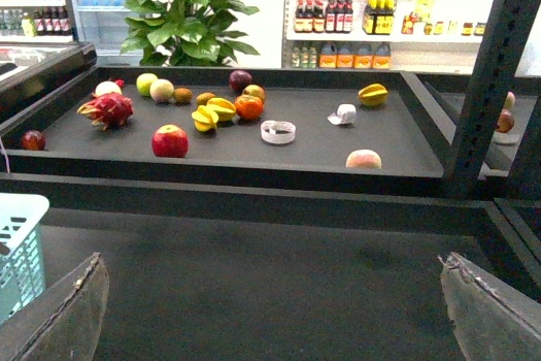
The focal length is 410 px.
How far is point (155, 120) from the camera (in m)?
1.263
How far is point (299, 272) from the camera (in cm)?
69.6
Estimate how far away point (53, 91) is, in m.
1.384
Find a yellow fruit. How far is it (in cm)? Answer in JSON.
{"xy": [372, 96], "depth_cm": 128.9}
